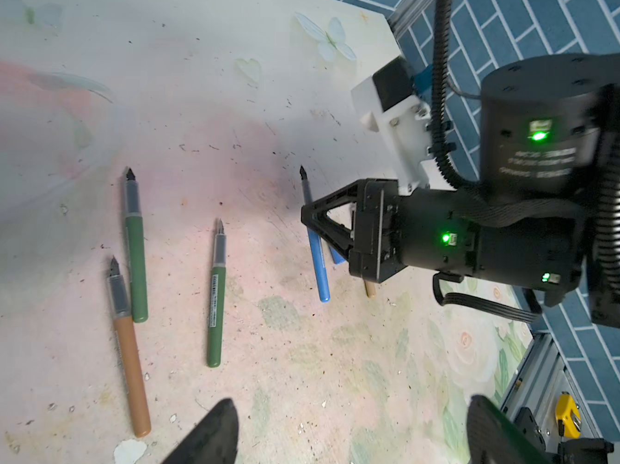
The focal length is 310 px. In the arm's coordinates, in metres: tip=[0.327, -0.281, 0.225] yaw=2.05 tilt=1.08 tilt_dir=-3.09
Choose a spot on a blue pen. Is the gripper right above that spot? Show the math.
Blue pen: at (317, 260)
Going straight down, the gripper lands at: (187, 396)
Error right in the image: about 0.078 m
Error up in the image: about 0.106 m
Image right, in the arm's axes = (cos(yaw), sin(yaw)) = (cos(2.05), sin(2.05)) = (-0.461, 0.887)
Image up, in the arm's axes = (-sin(yaw), cos(yaw)) = (-0.887, -0.461)
Move = error right * image right + error up * image up = 0.078 * (-0.461, 0.887) + 0.106 * (-0.887, -0.461) = (-0.130, 0.020) m
Target = tip + move = (0.327, -0.281) + (-0.130, 0.020) = (0.197, -0.261) m
Length of the move = sqrt((-0.130)^2 + 0.020^2) = 0.132 m
Lined up (within 0.02 m)? 0.132 >= 0.02, so no
